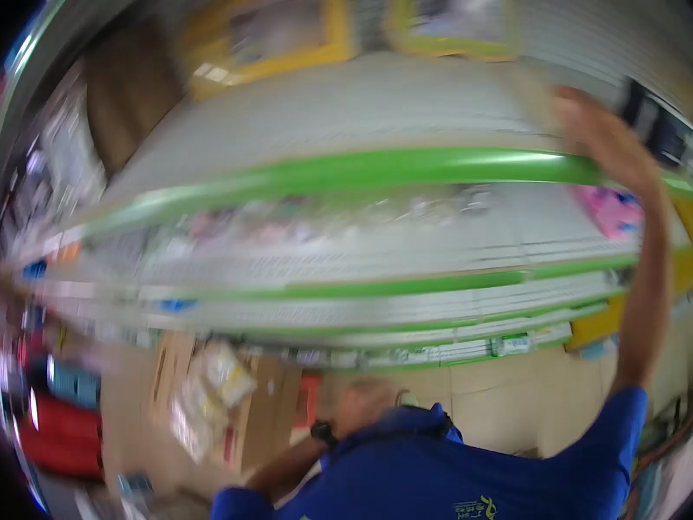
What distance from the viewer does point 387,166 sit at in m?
0.428

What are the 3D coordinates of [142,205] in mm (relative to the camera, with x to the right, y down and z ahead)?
(-474, -121, 473)

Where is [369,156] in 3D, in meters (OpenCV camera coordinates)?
(0.036, -0.173, 0.422)

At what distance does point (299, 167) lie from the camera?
44.3 centimetres

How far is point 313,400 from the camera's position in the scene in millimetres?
1384

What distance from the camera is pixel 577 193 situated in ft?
1.410

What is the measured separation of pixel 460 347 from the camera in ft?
4.377

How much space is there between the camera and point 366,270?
1.596 ft

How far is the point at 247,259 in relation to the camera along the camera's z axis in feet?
1.726

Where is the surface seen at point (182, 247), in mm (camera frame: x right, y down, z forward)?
(-408, -30, 570)

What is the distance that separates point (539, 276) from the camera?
0.422m

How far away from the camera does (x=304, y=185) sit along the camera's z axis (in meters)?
0.455
